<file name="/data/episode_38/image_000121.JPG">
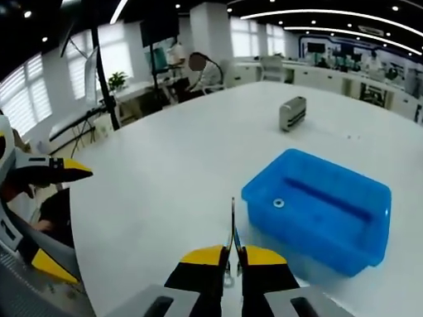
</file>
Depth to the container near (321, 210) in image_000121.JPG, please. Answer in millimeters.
197mm
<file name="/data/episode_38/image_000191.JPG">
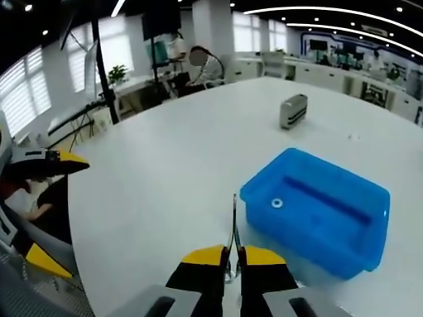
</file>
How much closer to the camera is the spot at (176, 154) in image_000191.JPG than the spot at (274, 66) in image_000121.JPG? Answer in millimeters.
2156mm
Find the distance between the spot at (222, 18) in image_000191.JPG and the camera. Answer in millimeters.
3199mm
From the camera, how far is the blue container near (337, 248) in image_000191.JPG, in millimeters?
110mm
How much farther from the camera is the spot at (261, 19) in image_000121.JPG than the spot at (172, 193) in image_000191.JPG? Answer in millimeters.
4211mm
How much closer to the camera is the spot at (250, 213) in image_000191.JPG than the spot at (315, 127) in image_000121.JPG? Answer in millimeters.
223mm
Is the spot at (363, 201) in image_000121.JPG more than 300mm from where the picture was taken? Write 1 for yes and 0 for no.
0
